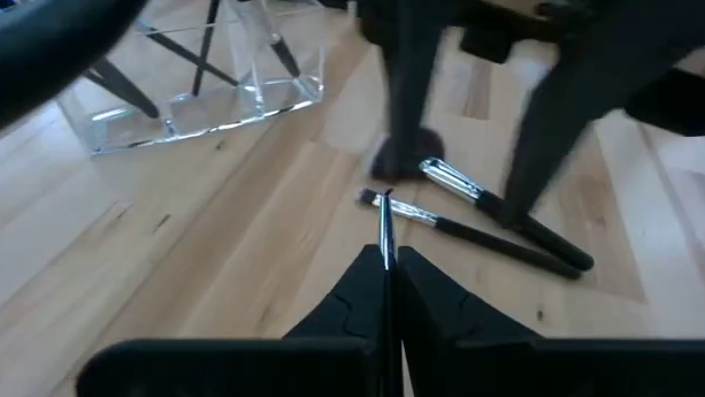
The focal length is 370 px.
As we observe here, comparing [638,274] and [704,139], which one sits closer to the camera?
[638,274]

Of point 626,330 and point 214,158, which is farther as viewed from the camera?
point 214,158

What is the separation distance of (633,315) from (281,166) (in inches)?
8.94

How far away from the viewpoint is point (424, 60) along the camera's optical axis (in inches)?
5.40

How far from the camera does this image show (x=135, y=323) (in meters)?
0.18

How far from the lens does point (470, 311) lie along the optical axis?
0.07 m

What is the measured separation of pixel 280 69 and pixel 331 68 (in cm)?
7.8

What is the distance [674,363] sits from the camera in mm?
35

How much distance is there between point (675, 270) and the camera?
0.21 metres

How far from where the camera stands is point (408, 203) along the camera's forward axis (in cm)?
24.3

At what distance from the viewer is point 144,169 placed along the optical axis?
0.26 m

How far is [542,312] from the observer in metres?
0.19

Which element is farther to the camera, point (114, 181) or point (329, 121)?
point (329, 121)

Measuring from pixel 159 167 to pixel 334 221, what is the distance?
5.17 inches

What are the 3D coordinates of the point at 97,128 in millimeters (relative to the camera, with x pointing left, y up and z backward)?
(196, 54, -285)

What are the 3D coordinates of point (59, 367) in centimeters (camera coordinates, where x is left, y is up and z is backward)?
(12.9, -7.4, -16.3)

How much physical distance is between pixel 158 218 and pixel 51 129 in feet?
0.47
